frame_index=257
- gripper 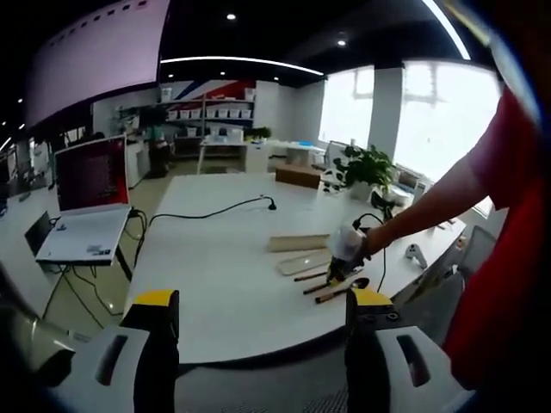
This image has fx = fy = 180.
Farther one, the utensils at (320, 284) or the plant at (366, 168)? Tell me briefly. The farther one is the plant.
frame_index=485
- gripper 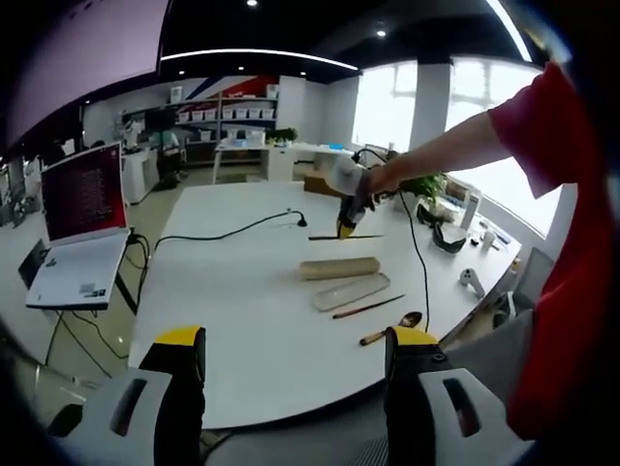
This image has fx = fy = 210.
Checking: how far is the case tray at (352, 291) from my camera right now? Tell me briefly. Somewhere near 504 millimeters.
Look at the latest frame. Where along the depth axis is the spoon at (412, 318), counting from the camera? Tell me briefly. I'd say 417 millimeters.
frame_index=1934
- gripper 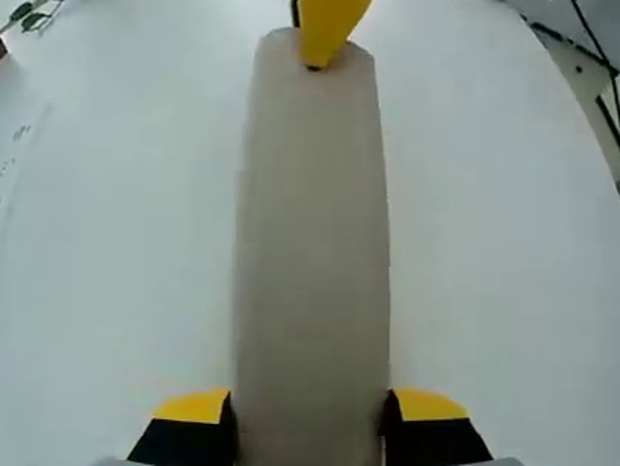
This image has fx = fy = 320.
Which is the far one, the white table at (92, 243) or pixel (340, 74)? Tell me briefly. The farther one is the white table at (92, 243).
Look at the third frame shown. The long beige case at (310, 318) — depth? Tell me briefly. About 95 millimeters from the camera.
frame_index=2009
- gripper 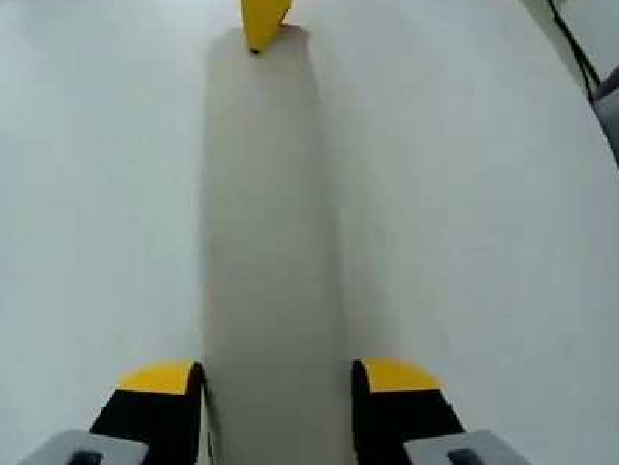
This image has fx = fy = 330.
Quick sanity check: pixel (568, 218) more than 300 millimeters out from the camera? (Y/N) N
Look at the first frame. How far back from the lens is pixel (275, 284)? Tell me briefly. I'd say 454 millimeters.
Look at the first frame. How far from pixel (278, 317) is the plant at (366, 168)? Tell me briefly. About 996 millimeters apart.
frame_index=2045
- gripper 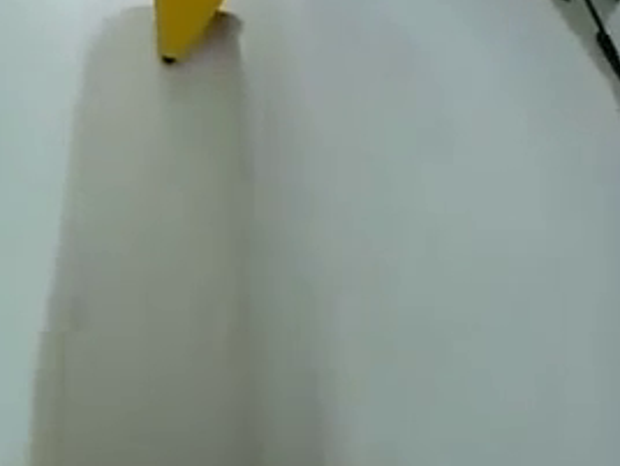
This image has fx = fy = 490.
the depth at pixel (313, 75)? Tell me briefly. Somewhere near 212 millimeters.
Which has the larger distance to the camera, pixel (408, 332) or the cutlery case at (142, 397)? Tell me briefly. The farther one is pixel (408, 332).
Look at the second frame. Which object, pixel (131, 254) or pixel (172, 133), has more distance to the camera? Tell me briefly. My answer is pixel (172, 133).
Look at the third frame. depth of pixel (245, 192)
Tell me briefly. Around 107 millimeters.
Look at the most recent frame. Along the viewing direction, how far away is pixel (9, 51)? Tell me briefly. Around 183 millimeters.
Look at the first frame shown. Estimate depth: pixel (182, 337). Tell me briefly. Maybe 277 millimeters.
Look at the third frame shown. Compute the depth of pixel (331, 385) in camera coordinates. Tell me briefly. Approximately 91 millimeters.
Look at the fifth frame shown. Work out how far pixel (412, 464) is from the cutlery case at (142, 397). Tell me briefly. Best guess: 93 millimeters.
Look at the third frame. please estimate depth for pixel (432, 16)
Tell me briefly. It's roughly 274 millimeters from the lens.
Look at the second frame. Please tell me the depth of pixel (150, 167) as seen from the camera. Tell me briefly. It's roughly 3208 millimeters from the lens.
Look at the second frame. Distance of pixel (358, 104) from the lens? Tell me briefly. Roughly 3919 millimeters.
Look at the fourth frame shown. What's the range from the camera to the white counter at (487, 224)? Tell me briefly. Roughly 168 millimeters.
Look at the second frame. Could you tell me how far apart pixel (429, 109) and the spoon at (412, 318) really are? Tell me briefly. I get 3130 millimeters.
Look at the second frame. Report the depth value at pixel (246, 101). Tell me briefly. That's 4683 millimeters.
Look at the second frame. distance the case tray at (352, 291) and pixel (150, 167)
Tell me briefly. approx 4523 millimeters
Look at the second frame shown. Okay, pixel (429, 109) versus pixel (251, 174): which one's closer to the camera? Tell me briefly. Pixel (429, 109) is closer.
